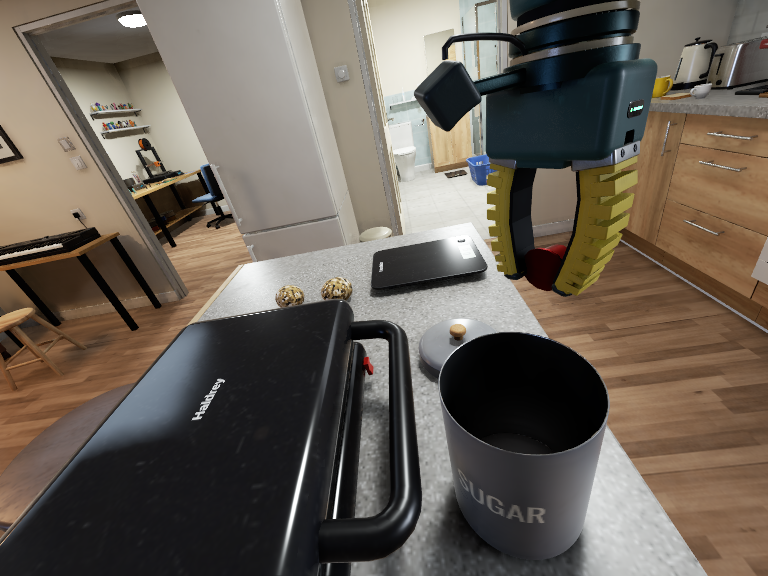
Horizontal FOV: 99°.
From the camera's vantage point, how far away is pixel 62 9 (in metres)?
1.959

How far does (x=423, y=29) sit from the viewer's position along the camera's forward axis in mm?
4608

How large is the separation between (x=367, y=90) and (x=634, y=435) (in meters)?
2.331

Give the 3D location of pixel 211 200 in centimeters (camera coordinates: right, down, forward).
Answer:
(-249.2, -126.4, 472.4)

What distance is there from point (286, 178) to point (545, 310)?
64.39 inches

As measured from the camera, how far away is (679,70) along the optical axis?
1.894 m

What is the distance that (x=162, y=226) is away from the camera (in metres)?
4.411

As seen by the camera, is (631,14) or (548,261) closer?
(631,14)

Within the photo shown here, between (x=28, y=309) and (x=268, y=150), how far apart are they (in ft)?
7.023

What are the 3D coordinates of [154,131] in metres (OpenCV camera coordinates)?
(-3.716, -2.534, 5.294)

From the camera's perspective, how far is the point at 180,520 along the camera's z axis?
202 millimetres

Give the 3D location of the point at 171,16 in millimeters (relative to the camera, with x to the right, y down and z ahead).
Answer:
(-937, -1197, 1441)

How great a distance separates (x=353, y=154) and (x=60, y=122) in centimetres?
203.5

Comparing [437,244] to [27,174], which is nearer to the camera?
[437,244]

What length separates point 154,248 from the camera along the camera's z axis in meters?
2.784

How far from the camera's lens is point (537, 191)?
2.492 meters

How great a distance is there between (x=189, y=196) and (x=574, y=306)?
628.4cm

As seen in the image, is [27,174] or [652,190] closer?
[652,190]

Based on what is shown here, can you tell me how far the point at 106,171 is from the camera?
2.451m

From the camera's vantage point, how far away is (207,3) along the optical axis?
1.418 meters

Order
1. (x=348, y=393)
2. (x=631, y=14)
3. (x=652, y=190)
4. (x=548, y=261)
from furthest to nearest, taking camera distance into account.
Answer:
1. (x=652, y=190)
2. (x=348, y=393)
3. (x=548, y=261)
4. (x=631, y=14)

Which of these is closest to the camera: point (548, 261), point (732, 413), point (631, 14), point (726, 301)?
point (631, 14)

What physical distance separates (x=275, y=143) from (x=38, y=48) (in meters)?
1.873
